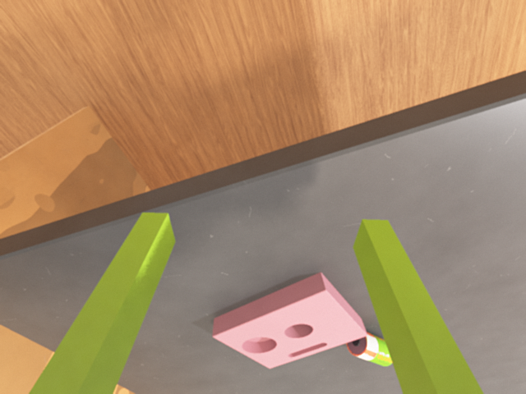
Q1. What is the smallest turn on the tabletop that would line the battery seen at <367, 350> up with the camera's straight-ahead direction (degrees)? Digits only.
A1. 45

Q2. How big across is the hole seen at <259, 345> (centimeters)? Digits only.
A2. 3.4

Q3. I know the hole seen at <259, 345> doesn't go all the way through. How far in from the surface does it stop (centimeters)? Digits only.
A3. 1.1

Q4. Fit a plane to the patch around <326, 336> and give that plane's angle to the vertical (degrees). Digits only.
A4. 90

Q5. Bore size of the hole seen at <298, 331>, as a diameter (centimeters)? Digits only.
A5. 2.7

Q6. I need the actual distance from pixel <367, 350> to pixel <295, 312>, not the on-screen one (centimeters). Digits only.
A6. 10.4

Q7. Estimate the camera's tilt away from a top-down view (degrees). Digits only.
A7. 37

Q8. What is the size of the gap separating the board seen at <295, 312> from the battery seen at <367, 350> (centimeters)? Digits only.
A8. 1.2

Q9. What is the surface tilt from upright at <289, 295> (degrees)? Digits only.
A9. 0

